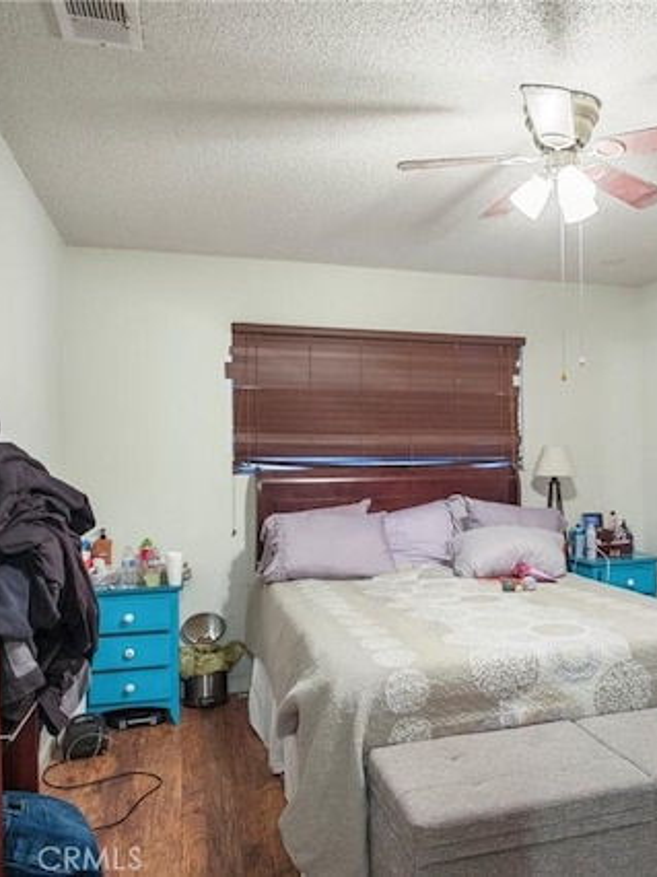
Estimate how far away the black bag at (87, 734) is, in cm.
292.6
